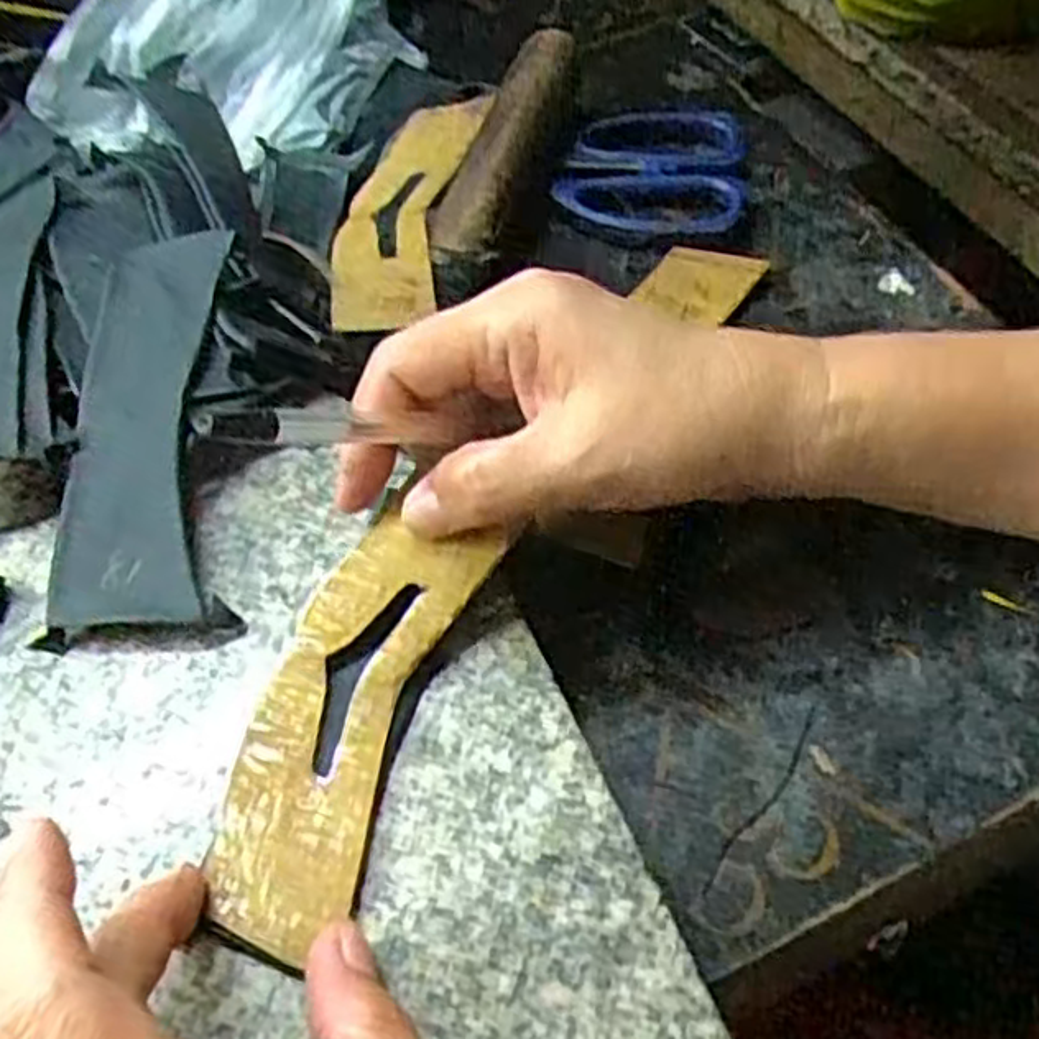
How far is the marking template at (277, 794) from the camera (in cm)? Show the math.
Edge pixels: (421, 538), (246, 947)
True size ≈ 11.4 cm
Apparent size = √((421 - 246)² + (947 - 538)²) = 445 px
Focal length ≈ 1060 px
Distance = focal length · true size / apparent size = 1060 · 11.4 / 445 = 27.2 cm
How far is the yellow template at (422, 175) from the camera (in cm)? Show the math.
Edge pixels: (430, 108), (369, 333)
True size ≈ 8.8 cm
Apparent size = √((430 - 369)² + (333 - 108)²) = 233 px
Distance = focal length · true size / apparent size = 1060 · 8.8 / 233 = 40.0 cm
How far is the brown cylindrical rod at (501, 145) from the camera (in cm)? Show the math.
Edge pixels: (566, 30), (440, 263)
True size ≈ 10.6 cm
Apparent size = √((566 - 440)² + (263 - 30)²) = 265 px
Distance = focal length · true size / apparent size = 1060 · 10.6 / 265 = 42.4 cm
